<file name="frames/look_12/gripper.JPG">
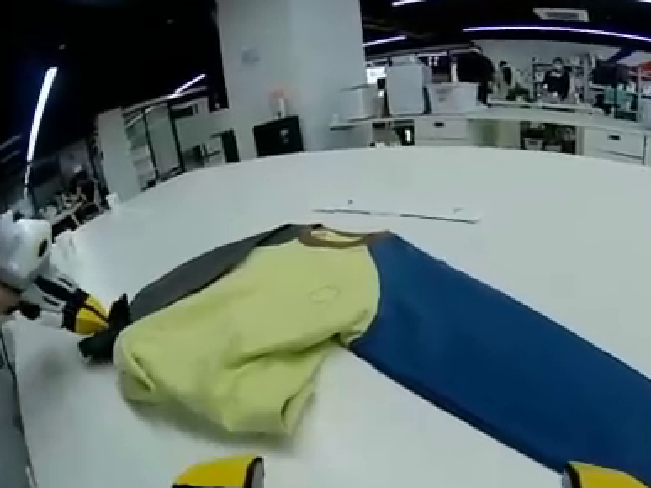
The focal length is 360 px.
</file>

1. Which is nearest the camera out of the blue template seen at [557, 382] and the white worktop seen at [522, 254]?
the blue template
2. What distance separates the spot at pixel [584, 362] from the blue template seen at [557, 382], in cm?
3.2 centimeters
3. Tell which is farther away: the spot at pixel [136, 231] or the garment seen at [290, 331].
the spot at pixel [136, 231]
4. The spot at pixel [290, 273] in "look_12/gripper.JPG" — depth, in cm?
40.4 centimeters
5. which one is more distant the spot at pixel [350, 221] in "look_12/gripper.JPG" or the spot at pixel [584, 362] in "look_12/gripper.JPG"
the spot at pixel [350, 221] in "look_12/gripper.JPG"
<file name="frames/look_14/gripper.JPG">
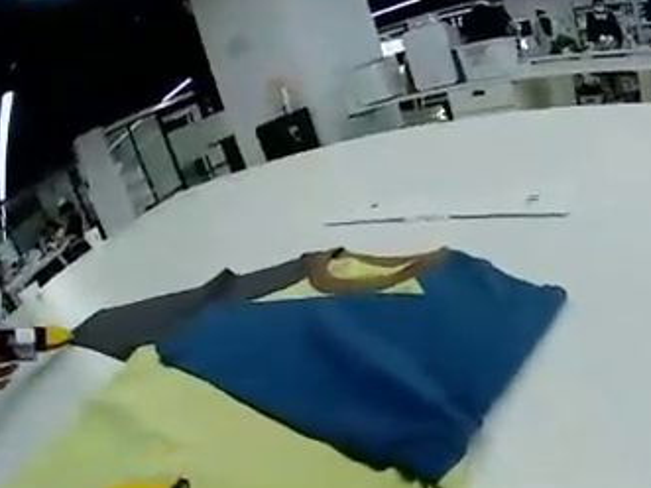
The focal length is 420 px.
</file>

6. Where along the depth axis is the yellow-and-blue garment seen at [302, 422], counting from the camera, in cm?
20.6 centimeters
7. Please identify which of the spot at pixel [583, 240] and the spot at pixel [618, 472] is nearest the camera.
the spot at pixel [618, 472]
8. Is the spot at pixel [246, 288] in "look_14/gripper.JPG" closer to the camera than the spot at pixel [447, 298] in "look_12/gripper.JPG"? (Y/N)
N
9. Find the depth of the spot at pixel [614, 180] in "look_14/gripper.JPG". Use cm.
35.0 centimeters
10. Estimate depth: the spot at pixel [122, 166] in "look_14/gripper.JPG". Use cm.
567.1 centimeters
